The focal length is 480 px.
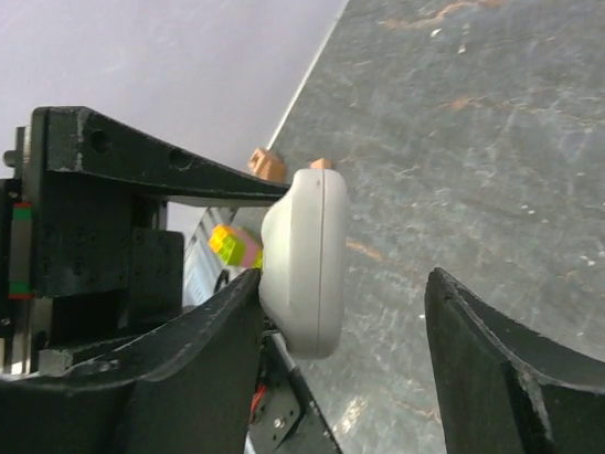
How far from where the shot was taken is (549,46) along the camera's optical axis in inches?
14.59

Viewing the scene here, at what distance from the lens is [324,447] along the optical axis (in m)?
0.483

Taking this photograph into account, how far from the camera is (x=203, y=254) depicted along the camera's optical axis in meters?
0.792

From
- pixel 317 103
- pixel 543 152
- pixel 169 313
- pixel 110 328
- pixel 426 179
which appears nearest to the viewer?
pixel 110 328

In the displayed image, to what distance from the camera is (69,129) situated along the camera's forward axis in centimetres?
15.6

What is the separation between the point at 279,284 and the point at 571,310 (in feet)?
0.916

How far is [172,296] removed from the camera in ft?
0.750

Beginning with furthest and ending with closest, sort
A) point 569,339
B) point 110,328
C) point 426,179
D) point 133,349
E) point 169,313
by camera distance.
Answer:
1. point 426,179
2. point 569,339
3. point 169,313
4. point 110,328
5. point 133,349

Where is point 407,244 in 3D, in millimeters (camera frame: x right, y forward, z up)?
(102, 450, -17)

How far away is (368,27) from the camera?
572mm

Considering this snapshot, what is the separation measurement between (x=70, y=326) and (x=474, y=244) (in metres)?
0.311

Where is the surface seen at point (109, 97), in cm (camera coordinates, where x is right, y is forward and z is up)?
(-25.0, 65.1, 17.0)

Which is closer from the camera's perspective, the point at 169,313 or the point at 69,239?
the point at 69,239

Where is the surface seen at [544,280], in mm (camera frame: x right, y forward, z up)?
(179, 336, -39)

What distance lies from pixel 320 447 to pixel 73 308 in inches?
14.81

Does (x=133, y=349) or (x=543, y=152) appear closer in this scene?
(x=133, y=349)

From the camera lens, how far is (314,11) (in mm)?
683

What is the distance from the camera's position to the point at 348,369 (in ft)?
1.573

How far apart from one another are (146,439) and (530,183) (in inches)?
14.23

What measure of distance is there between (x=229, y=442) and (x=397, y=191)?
0.392 meters

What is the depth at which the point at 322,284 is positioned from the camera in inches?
4.64

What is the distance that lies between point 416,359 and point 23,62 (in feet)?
1.835
